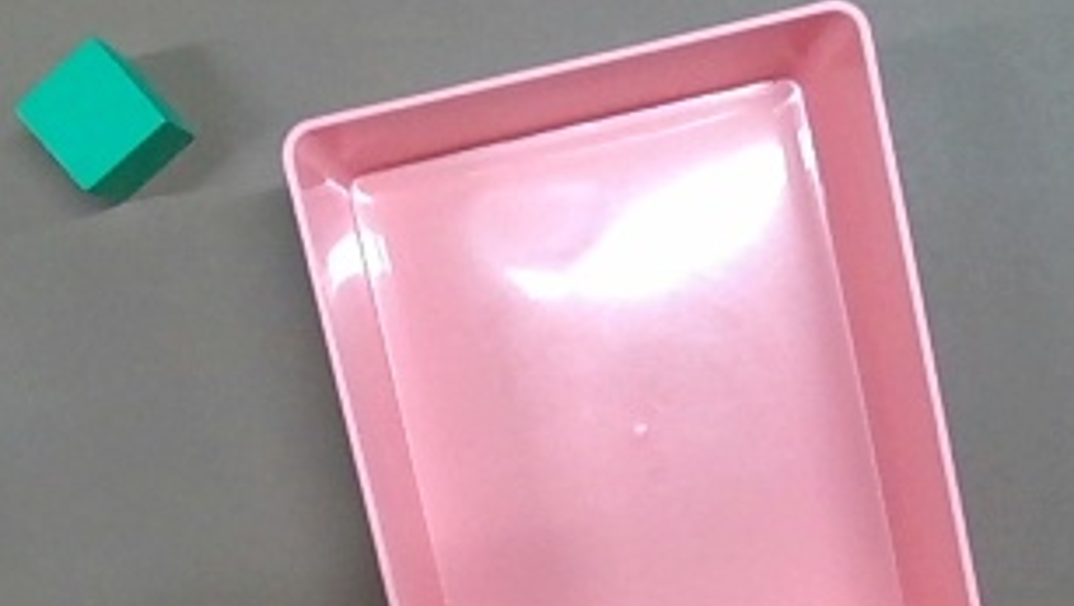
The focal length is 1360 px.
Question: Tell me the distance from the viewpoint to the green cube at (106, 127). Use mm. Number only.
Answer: 592

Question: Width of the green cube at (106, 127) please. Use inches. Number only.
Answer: 2.4

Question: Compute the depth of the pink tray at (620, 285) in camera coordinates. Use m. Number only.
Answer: 0.646

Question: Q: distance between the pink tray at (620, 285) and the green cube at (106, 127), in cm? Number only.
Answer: 24.2

